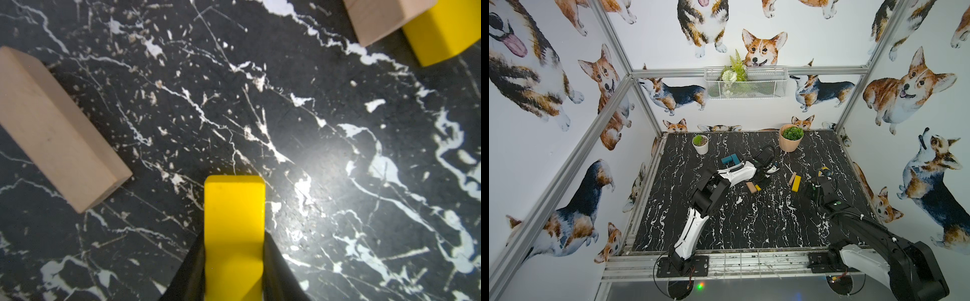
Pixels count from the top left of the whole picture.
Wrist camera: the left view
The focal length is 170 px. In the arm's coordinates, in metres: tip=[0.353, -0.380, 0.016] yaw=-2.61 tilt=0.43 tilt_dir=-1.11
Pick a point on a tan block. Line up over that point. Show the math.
Tan block: pixel (57, 130)
Going straight down, the gripper lands at: (235, 241)
Error right in the picture ≈ -0.082 m
Error up in the picture ≈ 0.058 m
Picture right, in the arm's axes = (cos(yaw), sin(yaw)) = (cos(-2.61), sin(-2.61)) = (-0.862, -0.507)
Picture up, in the arm's axes = (-sin(yaw), cos(yaw)) = (0.507, -0.862)
Move = error right * picture right + error up * picture up = -0.082 * (-0.862, -0.507) + 0.058 * (0.507, -0.862) = (0.100, -0.008) m
New position = tip + move = (0.353, -0.380) + (0.100, -0.008) = (0.453, -0.388) m
Length of the move = sqrt(0.100^2 + (-0.008)^2) = 0.100 m
Lined up before the move (within 0.02 m)? 0.100 >= 0.02, so no
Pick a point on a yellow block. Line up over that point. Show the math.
Yellow block: pixel (234, 221)
Going straight down, the gripper lands at: (235, 241)
Error right in the picture ≈ -0.001 m
Error up in the picture ≈ 0.018 m
Picture right, in the arm's axes = (cos(yaw), sin(yaw)) = (cos(-2.61), sin(-2.61)) = (-0.862, -0.507)
Picture up, in the arm's axes = (-sin(yaw), cos(yaw)) = (0.507, -0.862)
Move = error right * picture right + error up * picture up = -0.001 * (-0.862, -0.507) + 0.018 * (0.507, -0.862) = (0.010, -0.015) m
New position = tip + move = (0.353, -0.380) + (0.010, -0.015) = (0.363, -0.395) m
Length of the move = sqrt(0.010^2 + (-0.015)^2) = 0.018 m
Lined up before the move (within 0.02 m)? 0.018 < 0.02, so yes
